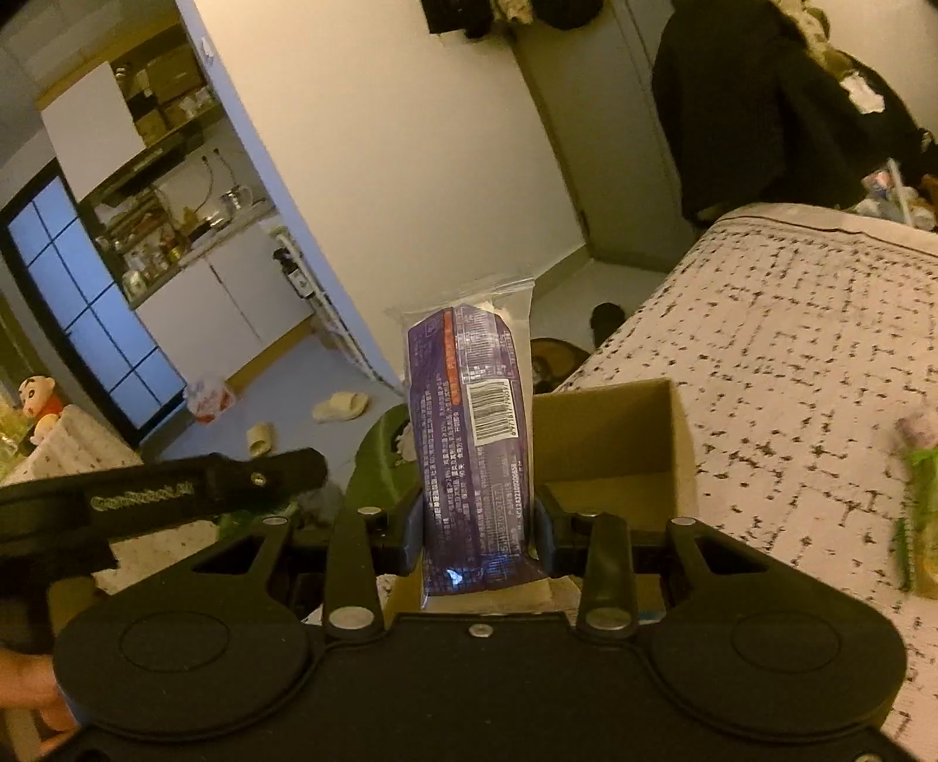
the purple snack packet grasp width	0.033 m.
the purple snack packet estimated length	0.086 m.
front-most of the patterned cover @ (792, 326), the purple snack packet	The purple snack packet.
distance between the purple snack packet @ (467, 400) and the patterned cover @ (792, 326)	0.393 m.
